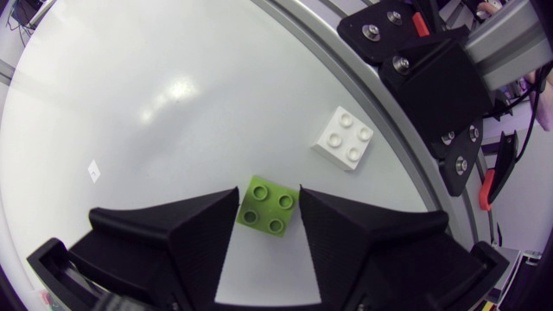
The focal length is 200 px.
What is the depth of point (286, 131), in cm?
14.1
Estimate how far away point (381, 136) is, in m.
0.143
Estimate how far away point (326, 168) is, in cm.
13.8
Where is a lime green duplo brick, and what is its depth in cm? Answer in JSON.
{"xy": [269, 206], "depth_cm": 11.6}
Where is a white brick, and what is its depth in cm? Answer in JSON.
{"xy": [343, 137], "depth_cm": 12.2}
